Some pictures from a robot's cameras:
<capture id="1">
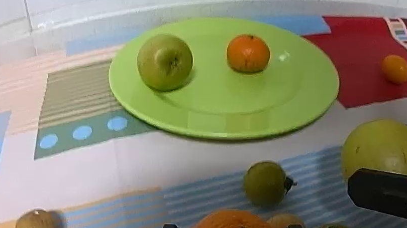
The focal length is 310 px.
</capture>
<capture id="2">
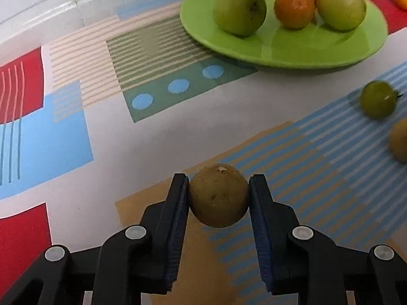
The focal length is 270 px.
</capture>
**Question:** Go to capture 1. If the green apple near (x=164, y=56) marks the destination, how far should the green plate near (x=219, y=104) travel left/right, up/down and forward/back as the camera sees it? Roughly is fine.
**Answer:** Left: 5 cm, up: 4 cm, back: 2 cm

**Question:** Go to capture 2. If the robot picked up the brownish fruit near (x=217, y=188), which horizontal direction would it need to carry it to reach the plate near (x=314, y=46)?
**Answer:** Right

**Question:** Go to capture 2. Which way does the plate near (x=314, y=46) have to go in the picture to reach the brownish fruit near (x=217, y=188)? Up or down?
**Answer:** Down

